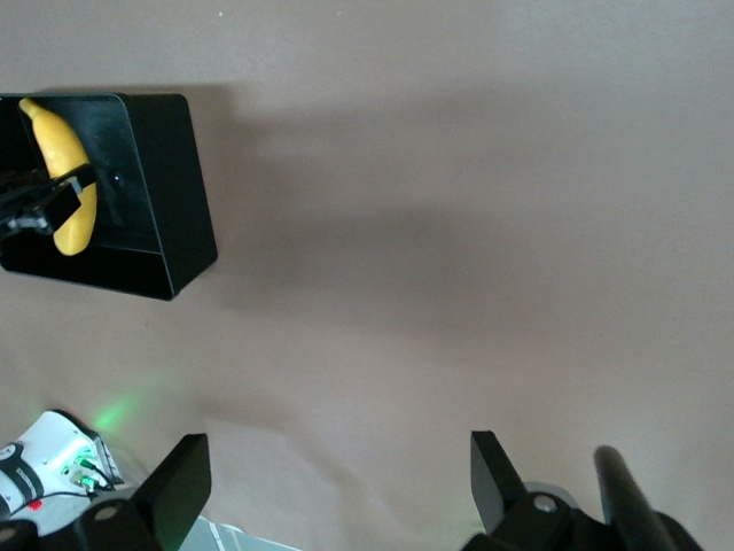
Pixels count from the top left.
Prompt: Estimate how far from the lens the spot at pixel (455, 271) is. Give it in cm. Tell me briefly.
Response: 50.8 centimeters, roughly.

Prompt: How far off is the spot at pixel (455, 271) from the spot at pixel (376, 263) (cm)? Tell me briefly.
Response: About 9.6 centimeters, straight-line.

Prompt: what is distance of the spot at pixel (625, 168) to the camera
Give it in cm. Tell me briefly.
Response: About 40.1 centimeters.

